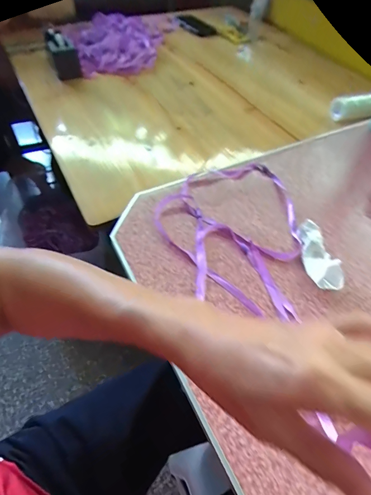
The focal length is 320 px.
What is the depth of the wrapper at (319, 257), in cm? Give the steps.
Opposite edges: (299, 225), (341, 289)
Physical size ≈ 10.6 cm
Apparent size = √((341 - 299)² + (289 - 225)²) = 77 px
Depth = focal length × physical size / apparent size = 320 × 10.6 / 77 = 44.1 cm
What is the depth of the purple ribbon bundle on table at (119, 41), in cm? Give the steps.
Opposite edges: (63, 33), (177, 25)
Physical size ≈ 30.4 cm
Apparent size = √((177 - 63)² + (33 - 25)²) = 114 px
Depth = focal length × physical size / apparent size = 320 × 30.4 / 114 = 85.3 cm
